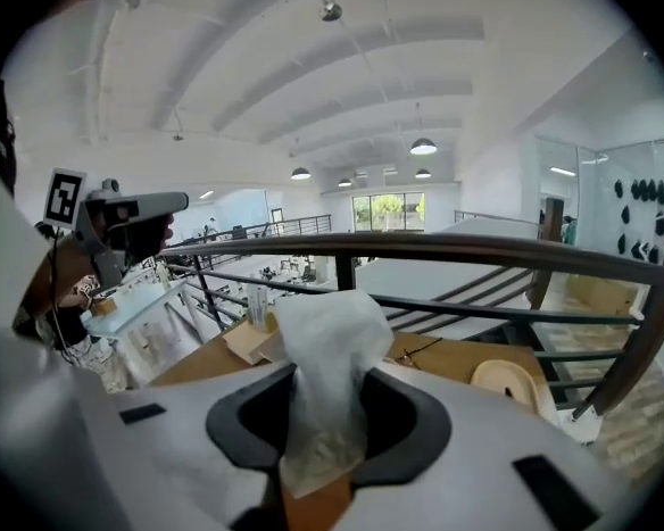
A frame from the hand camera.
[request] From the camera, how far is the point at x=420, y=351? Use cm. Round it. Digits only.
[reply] 42
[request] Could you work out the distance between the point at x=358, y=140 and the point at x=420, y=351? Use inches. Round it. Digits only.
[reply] 213
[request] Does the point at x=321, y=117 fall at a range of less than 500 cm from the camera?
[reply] yes
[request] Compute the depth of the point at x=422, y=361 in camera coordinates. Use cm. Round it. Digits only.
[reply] 40
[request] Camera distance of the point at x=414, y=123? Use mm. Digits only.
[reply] 3464
